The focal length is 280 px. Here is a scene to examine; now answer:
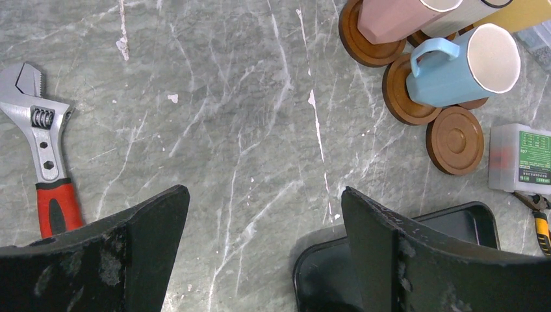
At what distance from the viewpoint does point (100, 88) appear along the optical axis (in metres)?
0.31

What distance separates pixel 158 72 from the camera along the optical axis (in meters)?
0.33

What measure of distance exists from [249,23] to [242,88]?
0.287 ft

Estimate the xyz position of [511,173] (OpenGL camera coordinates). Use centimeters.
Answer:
(37.2, -2.5, -43.4)

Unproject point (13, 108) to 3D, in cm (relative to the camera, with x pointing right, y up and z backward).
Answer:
(-25.6, 4.8, -27.3)

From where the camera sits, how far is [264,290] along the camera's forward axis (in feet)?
1.15

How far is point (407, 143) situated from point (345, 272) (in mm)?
211

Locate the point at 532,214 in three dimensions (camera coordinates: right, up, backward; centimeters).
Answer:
(46.0, -10.1, -49.5)

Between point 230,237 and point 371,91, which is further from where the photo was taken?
point 371,91

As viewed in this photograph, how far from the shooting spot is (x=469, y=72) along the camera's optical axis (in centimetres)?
31.0

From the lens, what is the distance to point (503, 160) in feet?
1.47

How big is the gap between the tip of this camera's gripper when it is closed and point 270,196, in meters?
0.21

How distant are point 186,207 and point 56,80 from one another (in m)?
0.26

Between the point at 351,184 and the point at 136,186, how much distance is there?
0.28 meters

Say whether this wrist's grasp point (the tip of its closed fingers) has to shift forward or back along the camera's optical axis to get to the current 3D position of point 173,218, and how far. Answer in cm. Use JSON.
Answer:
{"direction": "back", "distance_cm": 2.4}

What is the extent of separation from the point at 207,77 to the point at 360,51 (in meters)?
0.22

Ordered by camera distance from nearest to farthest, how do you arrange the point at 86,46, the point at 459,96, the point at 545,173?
the point at 86,46, the point at 459,96, the point at 545,173

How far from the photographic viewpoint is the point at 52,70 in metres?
0.30

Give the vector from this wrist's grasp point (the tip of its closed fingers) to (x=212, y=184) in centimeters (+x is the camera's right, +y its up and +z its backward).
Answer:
(-6.9, -1.5, -19.0)

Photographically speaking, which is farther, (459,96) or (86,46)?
(459,96)

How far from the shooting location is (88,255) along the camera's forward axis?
2.66 inches

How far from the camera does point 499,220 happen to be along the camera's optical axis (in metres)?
0.47

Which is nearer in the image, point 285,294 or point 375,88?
point 285,294

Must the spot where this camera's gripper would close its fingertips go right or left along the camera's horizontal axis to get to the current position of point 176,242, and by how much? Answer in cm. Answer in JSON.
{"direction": "left", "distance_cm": 4.1}

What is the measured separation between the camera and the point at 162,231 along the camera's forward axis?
0.373ft

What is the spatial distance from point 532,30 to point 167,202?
654 mm

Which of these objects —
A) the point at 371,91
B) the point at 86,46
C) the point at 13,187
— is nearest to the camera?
the point at 13,187
